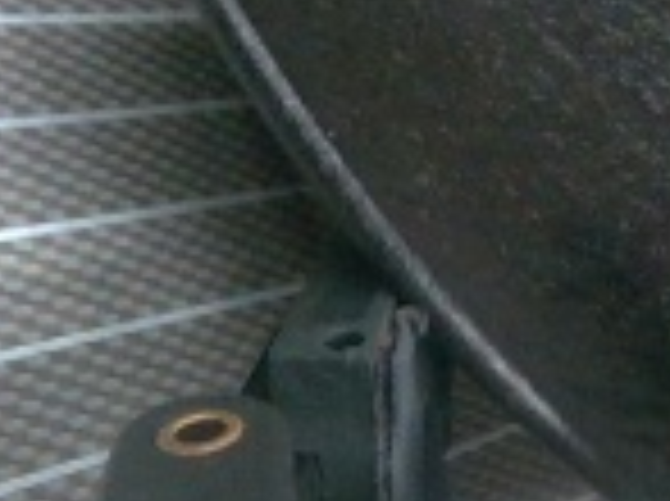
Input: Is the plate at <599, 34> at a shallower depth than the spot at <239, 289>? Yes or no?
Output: No.
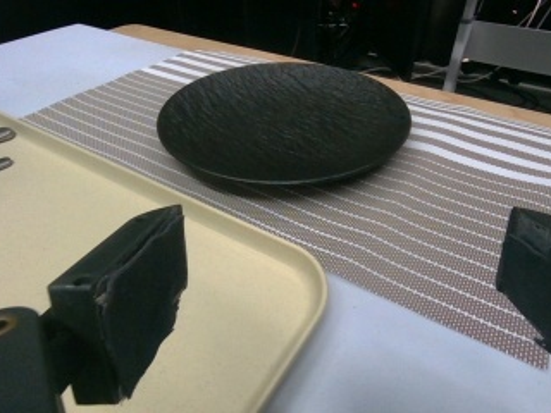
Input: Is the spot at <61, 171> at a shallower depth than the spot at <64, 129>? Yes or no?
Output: Yes.
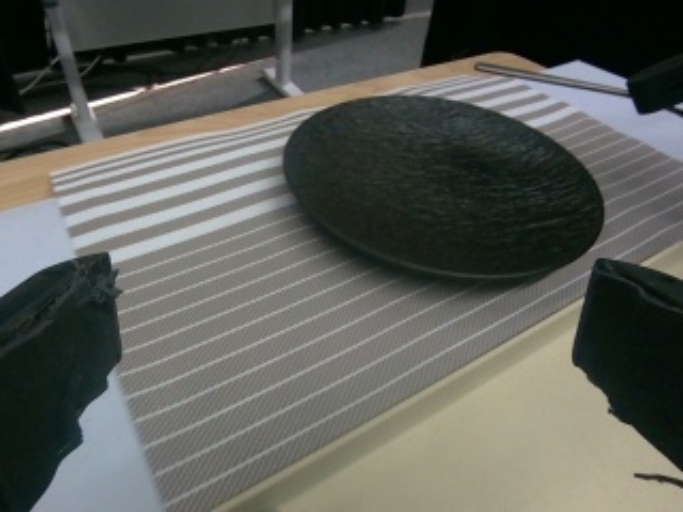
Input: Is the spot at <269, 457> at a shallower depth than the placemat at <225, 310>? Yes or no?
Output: Yes.
